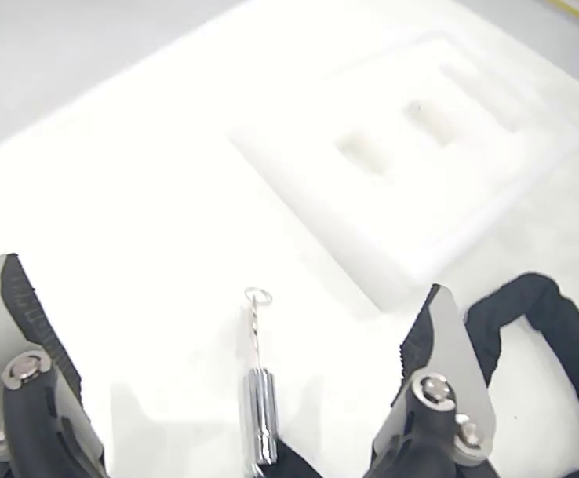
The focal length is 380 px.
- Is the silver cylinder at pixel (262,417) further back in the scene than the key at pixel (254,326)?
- No
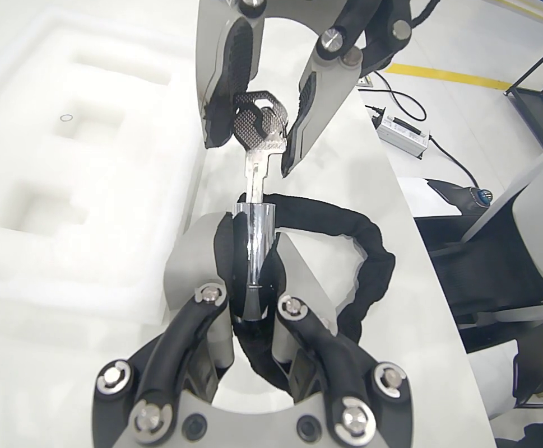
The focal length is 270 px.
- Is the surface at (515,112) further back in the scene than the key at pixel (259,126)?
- Yes
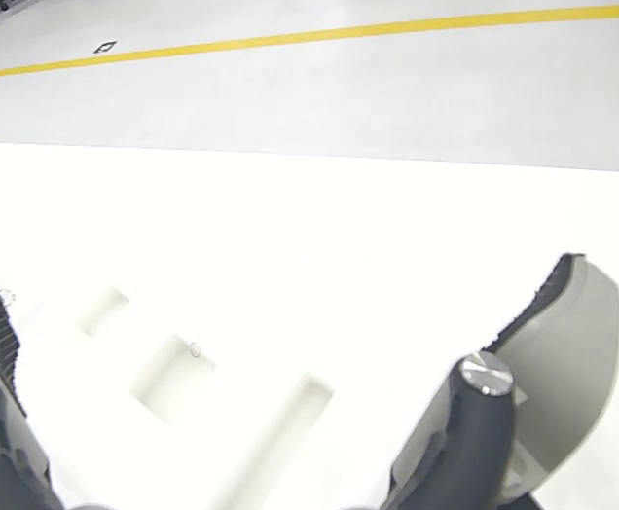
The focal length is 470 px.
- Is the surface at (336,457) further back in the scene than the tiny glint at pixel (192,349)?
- No
